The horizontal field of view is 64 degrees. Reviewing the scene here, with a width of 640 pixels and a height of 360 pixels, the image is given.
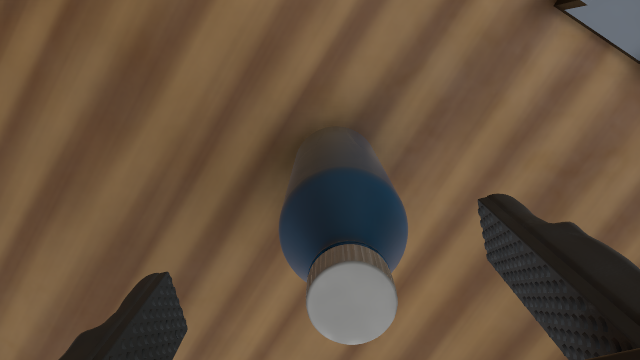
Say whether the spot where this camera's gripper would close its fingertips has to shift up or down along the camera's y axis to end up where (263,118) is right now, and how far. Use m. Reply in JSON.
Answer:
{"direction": "up", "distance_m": 0.075}

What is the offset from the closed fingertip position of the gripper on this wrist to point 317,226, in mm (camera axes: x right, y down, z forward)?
(-4, -12, 21)

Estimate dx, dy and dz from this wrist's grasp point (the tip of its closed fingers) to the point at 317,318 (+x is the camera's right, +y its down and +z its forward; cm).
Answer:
(-0.4, 1.4, -1.6)

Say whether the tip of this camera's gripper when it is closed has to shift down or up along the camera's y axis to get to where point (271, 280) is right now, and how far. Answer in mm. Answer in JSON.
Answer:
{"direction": "down", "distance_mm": 48}

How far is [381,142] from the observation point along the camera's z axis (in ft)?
1.23

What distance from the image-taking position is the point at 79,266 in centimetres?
40.0

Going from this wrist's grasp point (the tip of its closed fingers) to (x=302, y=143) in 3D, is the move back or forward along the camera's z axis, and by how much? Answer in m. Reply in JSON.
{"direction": "forward", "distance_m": 0.185}

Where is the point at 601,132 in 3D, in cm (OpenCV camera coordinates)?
(20.4, -3.4, 37.4)

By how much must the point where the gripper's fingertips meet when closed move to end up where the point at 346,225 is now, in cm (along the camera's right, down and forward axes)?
(0.7, -1.3, 1.5)

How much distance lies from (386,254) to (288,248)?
0.04 metres

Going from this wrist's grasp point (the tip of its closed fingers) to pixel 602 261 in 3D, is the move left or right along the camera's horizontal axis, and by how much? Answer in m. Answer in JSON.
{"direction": "right", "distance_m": 0.060}

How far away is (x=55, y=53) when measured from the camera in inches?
14.28

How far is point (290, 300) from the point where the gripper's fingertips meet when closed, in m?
0.23

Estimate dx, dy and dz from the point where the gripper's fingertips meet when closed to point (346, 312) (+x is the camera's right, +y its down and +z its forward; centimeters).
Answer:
(0.6, 1.2, -1.6)

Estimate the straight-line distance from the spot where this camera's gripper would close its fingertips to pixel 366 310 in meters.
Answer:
0.02

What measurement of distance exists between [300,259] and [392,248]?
3.8cm

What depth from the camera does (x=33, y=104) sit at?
37.1 cm

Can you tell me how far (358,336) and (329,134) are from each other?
18.2 cm

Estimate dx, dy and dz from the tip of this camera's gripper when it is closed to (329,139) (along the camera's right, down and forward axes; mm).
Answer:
(3, -55, 129)

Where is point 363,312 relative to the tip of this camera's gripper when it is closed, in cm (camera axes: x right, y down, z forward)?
(1.1, 1.2, -1.6)
